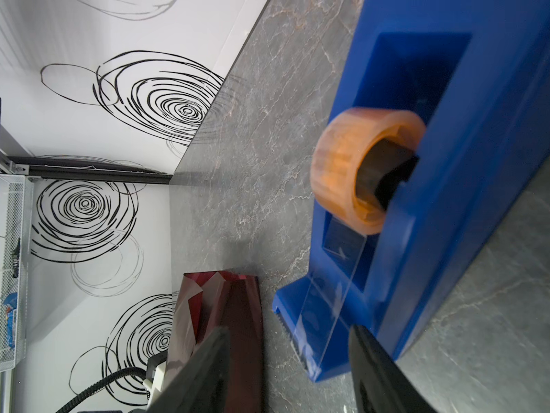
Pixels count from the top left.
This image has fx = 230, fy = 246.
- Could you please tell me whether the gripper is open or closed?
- The gripper is open, with a gap between its two dark fingers.
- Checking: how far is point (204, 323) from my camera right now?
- 0.239 m.
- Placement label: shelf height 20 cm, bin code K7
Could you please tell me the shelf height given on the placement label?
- The shelf height on the label is 20 cm.
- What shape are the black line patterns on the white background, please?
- Swirling, roughly concentric circles
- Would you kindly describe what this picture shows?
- A blue tape dispenser holding a roll of orange-tinted tape sits on a grey, marbled surface, with a dark red object nearby, a white backdrop with black swirl patterns, and two dark gripper fingers at the bottom edge.
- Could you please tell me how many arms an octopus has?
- An octopus has eight arms.
